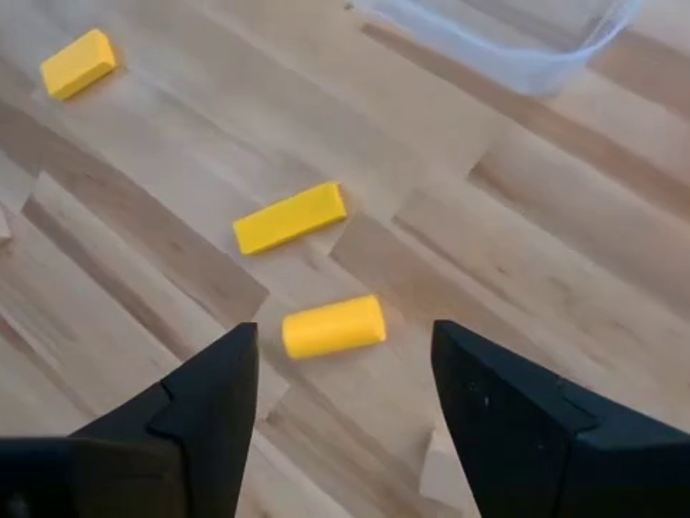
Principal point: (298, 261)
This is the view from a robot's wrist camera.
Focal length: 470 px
> In centimeters, what is the displacement from the camera's optical center to the yellow bar? Use the axes x forward, y left, z up.
[31.1, 1.0, 2.9]
